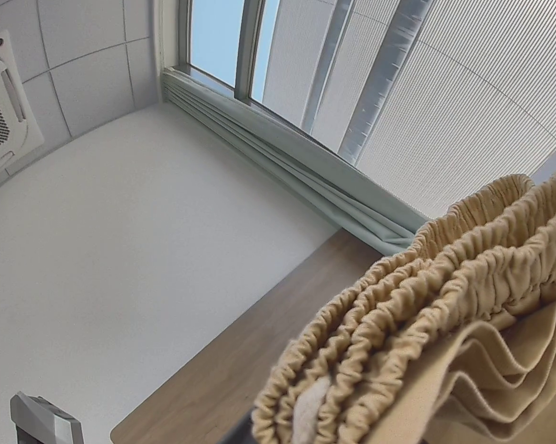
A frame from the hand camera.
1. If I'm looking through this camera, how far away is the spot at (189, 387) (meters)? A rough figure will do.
approx. 0.77 m
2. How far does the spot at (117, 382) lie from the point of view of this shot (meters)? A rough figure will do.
approx. 0.76 m
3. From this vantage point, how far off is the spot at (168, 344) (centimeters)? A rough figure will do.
approx. 90 cm
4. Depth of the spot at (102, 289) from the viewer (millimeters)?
approx. 1025 mm
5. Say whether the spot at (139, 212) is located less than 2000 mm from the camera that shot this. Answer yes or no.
yes
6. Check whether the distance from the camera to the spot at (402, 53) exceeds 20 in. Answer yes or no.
yes
